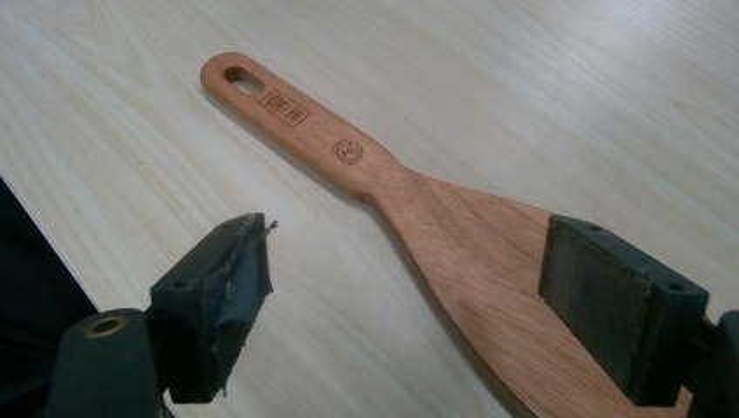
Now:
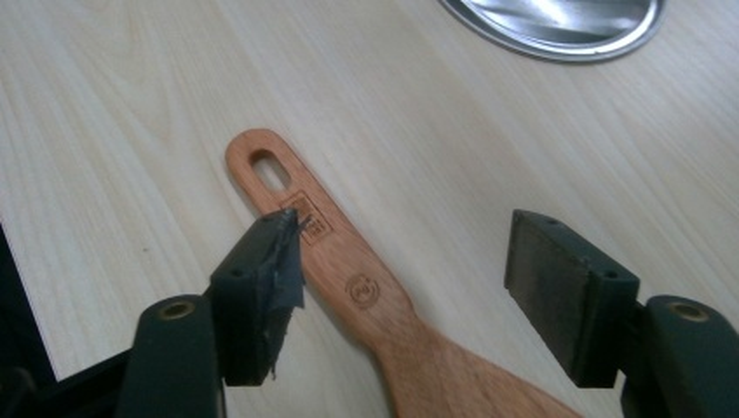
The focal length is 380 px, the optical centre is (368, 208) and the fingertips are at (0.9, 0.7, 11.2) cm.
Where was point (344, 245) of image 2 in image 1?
[322, 122]
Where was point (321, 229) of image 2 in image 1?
[299, 114]
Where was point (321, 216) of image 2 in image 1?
[297, 105]
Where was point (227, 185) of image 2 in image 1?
[206, 104]
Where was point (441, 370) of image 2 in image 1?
[431, 200]
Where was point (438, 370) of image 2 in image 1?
[428, 200]
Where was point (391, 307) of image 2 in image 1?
[375, 159]
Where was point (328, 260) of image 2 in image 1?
[311, 134]
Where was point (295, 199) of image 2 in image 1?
[272, 96]
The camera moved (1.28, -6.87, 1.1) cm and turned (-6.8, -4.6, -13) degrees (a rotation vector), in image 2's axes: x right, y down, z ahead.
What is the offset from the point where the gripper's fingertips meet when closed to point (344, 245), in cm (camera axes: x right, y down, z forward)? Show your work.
Match in image 1: (322, 122)
Lens distortion: small
With the camera's turn undone = (322, 122) rotated by (6.8, 4.6, 13) degrees = (378, 69)
Shift in y = 69 - 245 = -176 px
Pixels from centre = 69 - 208 = -139 px
Depth = (focal length * move down - pixels from centre * move ahead) / shift = (380 * (-6.87) - (-139) * 1.1) / (-176) = (-2610.6 - (-152.9)) / (-176) = -2457.7 / (-176) = 14.0 cm
Right of the camera = (x - centre x) * depth / focal length = (344 - 368) * 14.0 / 380 = -0.9 cm
Down from the camera = (y - centre y) * depth / focal length = (245 - 208) * 14.0 / 380 = 1.4 cm
Offset = (right, down, depth) - fingertips = (-0.9, 1.4, 14.0) - (0.9, 0.7, 11.2) = (-1.8, 0.7, 2.8) cm
Would the fingertips close on that exact spot? no
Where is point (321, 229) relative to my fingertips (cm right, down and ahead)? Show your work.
Match in image 1: (299, 114)
Lens distortion: small
With the camera's turn undone = (299, 114) rotated by (6.8, 4.6, 13) degrees = (357, 56)
Shift in y = 56 - 229 = -173 px
Pixels from centre = 56 - 208 = -152 px
Depth = (focal length * move down - pixels from centre * move ahead) / shift = (380 * (-6.87) - (-152) * 1.1) / (-173) = (-2610.6 - (-167.2)) / (-173) = -2443.4 / (-173) = 14.1 cm
Right of the camera = (x - centre x) * depth / focal length = (321 - 368) * 14.1 / 380 = -1.7 cm
Down from the camera = (y - centre y) * depth / focal length = (229 - 208) * 14.1 / 380 = 0.8 cm
Offset = (right, down, depth) - fingertips = (-1.7, 0.8, 14.1) - (0.9, 0.7, 11.2) = (-2.6, 0.1, 2.9) cm
Would the fingertips close on that exact spot? no
